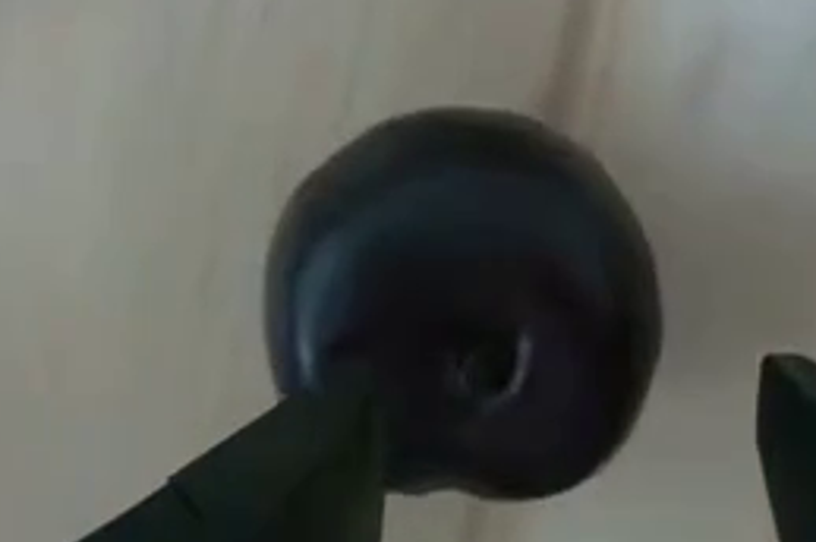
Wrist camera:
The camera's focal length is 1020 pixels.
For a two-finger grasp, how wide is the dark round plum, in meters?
It's about 0.052m across.
